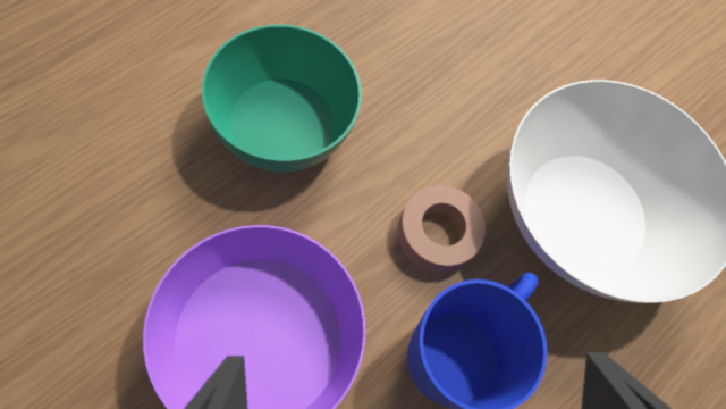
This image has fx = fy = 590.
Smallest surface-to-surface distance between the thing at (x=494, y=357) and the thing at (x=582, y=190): 0.5 inches
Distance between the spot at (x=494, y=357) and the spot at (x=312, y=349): 4.8 inches
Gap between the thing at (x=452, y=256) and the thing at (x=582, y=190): 0.8 inches
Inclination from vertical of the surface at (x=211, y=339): 90°
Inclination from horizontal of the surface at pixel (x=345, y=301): 73°
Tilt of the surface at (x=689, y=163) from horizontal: 65°
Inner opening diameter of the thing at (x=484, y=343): 2.8 inches
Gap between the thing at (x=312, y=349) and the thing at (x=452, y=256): 2.2 inches
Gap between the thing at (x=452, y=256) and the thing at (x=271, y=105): 2.4 inches
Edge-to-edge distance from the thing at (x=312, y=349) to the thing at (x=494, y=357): 1.2 inches
